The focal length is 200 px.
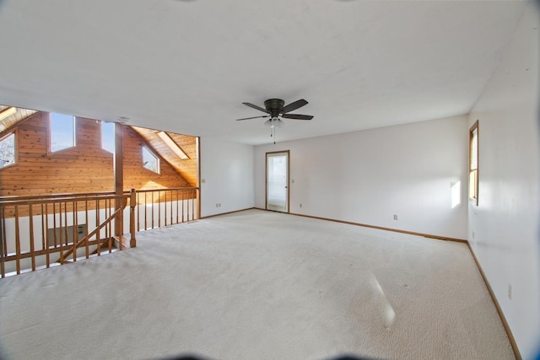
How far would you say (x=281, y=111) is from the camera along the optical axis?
2.74m

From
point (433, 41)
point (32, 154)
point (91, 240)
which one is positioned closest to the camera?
point (433, 41)

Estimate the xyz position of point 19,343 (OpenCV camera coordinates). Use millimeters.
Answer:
(-1811, 1185, 1457)

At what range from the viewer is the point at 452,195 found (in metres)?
3.63

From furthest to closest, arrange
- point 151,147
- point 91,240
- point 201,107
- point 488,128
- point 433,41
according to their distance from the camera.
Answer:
point 151,147, point 91,240, point 201,107, point 488,128, point 433,41

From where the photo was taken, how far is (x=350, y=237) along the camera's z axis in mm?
3887

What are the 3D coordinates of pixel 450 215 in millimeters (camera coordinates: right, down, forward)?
(3294, 645, 3662)

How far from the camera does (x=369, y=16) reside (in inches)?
52.2

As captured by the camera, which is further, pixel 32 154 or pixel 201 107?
pixel 32 154

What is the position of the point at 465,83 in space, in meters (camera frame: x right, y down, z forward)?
(2.26, -1.11, 2.33)

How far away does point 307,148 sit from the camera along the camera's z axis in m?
5.66

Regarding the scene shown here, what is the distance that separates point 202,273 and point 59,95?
2941mm

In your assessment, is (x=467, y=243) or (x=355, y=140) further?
(x=355, y=140)

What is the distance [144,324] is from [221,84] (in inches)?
95.5

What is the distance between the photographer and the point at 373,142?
4.52 meters

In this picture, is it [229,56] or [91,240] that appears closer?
[229,56]

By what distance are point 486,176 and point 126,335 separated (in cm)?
382

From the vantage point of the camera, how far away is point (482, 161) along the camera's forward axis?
96.9 inches

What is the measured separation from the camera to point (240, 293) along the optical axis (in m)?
2.07

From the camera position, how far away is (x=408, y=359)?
4.40 ft

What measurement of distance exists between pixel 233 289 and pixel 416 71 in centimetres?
294

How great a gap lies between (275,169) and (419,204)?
12.7ft

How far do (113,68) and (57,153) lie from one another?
18.0 ft
